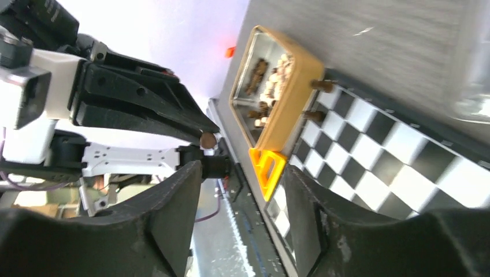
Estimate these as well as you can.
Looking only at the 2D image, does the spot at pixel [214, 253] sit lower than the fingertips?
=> yes
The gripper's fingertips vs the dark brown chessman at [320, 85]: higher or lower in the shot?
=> lower
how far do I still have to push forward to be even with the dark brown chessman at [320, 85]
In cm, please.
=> 19 centimeters
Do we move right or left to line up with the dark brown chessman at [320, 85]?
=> right
